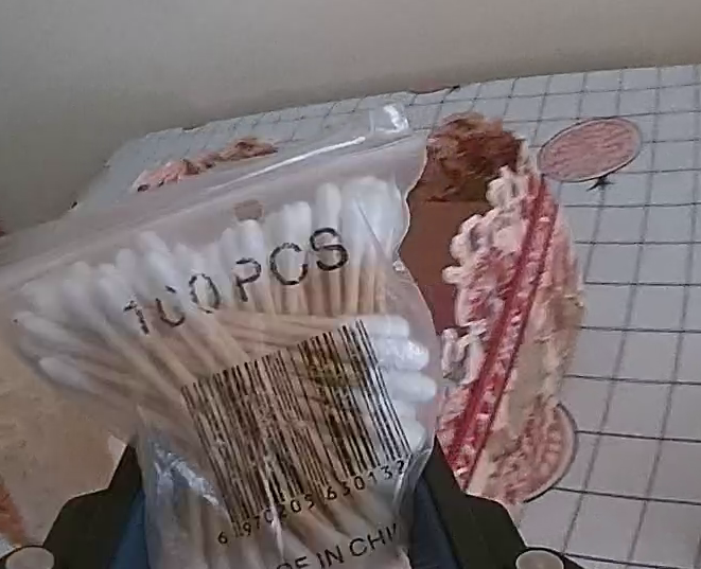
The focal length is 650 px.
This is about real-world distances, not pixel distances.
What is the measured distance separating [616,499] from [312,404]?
0.783 feet

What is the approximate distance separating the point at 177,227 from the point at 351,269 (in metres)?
0.028

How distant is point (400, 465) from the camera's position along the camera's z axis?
0.342ft

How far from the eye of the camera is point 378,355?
4.05 inches

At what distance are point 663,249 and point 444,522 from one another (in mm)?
330

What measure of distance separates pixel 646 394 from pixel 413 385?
25.3cm

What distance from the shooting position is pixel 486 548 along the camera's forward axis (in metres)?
0.086

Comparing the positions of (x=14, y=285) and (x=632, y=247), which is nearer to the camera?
(x=14, y=285)

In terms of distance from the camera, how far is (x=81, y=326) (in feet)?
0.306

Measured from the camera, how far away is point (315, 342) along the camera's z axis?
0.101 metres

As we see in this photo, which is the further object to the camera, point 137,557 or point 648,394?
point 648,394

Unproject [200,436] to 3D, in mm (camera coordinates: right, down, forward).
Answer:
(-23, 24, 98)

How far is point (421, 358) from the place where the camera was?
0.349ft

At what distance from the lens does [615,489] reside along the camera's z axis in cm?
28.4

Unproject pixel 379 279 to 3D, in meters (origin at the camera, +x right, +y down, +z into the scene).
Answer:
(0.005, -0.001, 0.105)

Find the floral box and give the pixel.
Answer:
(520, 295)

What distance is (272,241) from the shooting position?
0.328 ft

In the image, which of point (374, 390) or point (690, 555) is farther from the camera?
point (690, 555)
